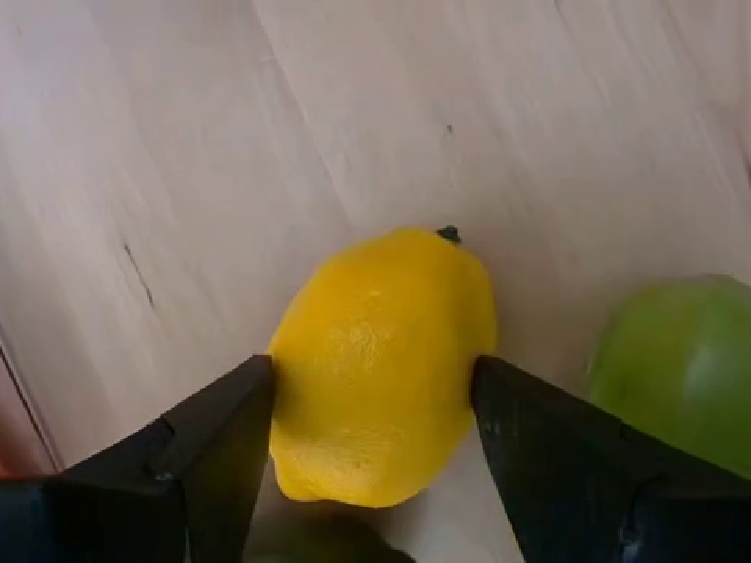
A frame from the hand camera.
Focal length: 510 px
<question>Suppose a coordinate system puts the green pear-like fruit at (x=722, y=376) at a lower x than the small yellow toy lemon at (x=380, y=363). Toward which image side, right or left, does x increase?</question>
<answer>left</answer>
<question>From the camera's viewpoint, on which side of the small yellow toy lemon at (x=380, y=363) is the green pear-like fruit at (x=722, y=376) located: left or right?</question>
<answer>right</answer>
